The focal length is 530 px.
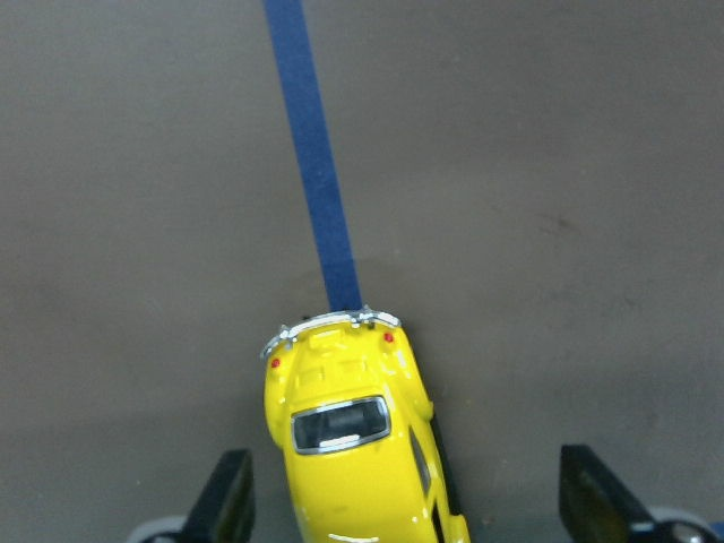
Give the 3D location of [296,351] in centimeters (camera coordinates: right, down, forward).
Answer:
(-1.9, 2.2, 14.6)

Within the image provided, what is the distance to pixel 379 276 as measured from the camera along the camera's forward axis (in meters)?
0.158

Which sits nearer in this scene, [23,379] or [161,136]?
[161,136]

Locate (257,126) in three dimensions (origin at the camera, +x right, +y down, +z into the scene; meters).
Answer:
(-0.030, -0.041, 0.149)

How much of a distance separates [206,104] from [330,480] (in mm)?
107

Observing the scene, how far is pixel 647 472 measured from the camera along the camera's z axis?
0.170m

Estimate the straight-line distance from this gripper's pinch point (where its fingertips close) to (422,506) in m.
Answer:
0.025

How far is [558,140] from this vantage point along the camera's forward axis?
0.145 m

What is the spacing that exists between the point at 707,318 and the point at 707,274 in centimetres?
1.4

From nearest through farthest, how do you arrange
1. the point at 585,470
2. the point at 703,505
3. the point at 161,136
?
the point at 585,470 → the point at 161,136 → the point at 703,505

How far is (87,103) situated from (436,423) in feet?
0.465

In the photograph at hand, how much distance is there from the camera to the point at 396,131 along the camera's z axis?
0.483 feet

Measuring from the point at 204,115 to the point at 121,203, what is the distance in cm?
3.7

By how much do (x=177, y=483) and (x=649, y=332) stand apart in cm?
16.2

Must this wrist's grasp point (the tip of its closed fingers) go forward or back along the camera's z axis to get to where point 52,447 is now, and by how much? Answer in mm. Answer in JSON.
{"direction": "forward", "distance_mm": 20}

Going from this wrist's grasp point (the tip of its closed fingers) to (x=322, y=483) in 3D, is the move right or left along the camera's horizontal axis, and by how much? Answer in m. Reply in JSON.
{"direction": "left", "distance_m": 0.022}

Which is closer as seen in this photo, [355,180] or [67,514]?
[355,180]

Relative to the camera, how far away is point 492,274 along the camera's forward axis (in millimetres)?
156

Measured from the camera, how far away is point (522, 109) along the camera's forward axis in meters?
0.144

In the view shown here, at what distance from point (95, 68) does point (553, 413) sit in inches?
6.71

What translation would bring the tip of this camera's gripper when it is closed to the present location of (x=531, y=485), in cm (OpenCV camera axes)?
(4.3, 1.3, 1.3)

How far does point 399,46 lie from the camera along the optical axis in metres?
0.141

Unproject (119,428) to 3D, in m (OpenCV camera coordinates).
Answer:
(-0.082, 0.053, 0.177)

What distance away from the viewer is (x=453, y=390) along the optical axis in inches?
6.54

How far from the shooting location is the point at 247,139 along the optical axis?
0.492ft

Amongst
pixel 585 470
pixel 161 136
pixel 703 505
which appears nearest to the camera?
pixel 585 470

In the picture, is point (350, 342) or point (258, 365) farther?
point (258, 365)
